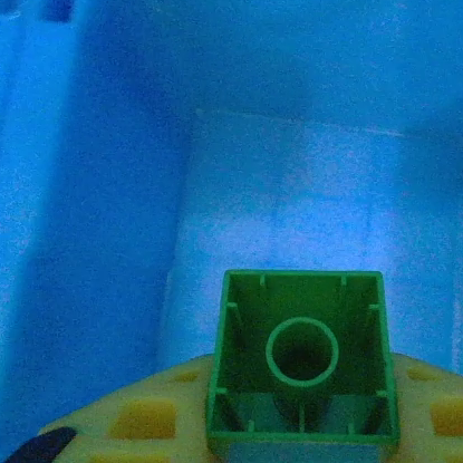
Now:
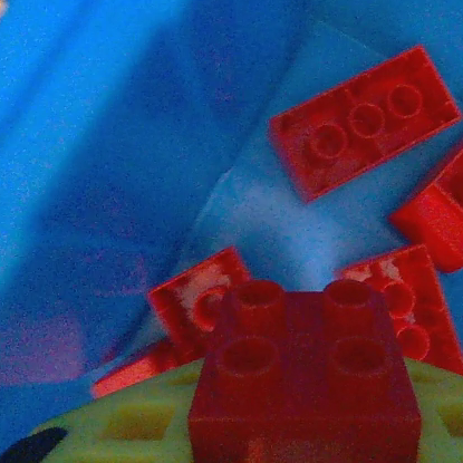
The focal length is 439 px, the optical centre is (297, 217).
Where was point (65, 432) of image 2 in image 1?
on the gripper
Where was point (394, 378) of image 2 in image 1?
on the gripper
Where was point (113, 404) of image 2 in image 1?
on the gripper
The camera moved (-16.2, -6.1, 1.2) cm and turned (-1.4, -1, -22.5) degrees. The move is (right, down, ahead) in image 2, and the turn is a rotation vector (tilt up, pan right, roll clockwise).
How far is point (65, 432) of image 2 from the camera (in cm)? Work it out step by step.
In image 1: it moves with the camera, so can't triangulate
Depth by eye ≈ 6.2 cm
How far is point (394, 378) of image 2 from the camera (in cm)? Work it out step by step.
In image 1: it moves with the camera, so can't triangulate
Depth by eye ≈ 6.2 cm
